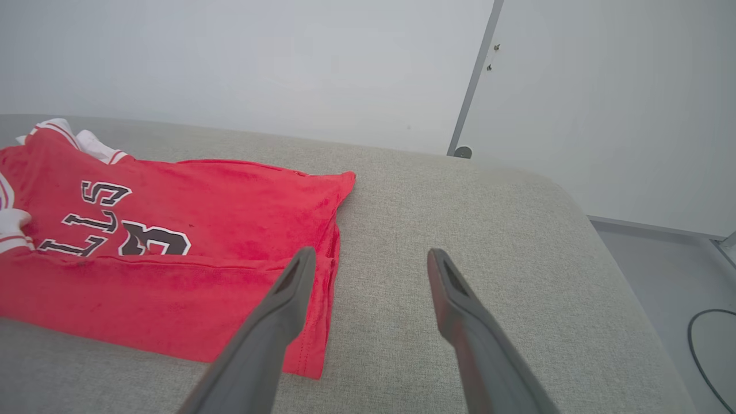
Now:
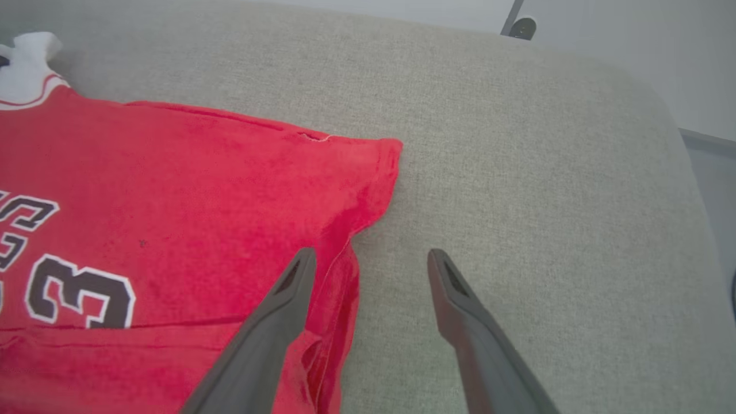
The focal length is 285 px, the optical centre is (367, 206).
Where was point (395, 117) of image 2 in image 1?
[377, 200]
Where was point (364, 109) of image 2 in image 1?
[355, 196]
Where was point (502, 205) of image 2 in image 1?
[457, 253]
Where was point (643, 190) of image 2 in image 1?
[557, 243]
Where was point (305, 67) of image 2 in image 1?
[313, 172]
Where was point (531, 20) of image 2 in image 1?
[468, 148]
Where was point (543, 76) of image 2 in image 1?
[475, 177]
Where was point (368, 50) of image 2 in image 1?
[356, 163]
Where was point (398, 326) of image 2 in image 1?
[391, 337]
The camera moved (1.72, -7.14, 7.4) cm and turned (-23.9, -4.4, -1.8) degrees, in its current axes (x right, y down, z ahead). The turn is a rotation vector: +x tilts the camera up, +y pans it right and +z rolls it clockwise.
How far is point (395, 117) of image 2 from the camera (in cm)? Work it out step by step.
Same point in image 1: (377, 200)
Lens distortion: small
With the camera's turn undone = (377, 200) rotated by (23.9, 4.4, 1.8) degrees = (404, 73)
Disparity in y = 73 - 117 = -44 px
Pixels from centre = 73 - 206 = -133 px
Depth = (focal length * move down - pixels from centre * move ahead) / disparity = (285 * (-7.14) - (-133) * 7.4) / (-44) = (-2034.9 - (-984.2)) / (-44) = -1050.7 / (-44) = 23.9 cm
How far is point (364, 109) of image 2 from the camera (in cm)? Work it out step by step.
Same point in image 1: (355, 196)
Lens distortion: small
With the camera's turn undone = (355, 196) rotated by (23.9, 4.4, 1.8) degrees = (380, 67)
Disparity in y = 67 - 109 = -42 px
Pixels from centre = 67 - 206 = -139 px
Depth = (focal length * move down - pixels from centre * move ahead) / disparity = (285 * (-7.14) - (-139) * 7.4) / (-42) = (-2034.9 - (-1028.6)) / (-42) = -1006.3 / (-42) = 24.0 cm
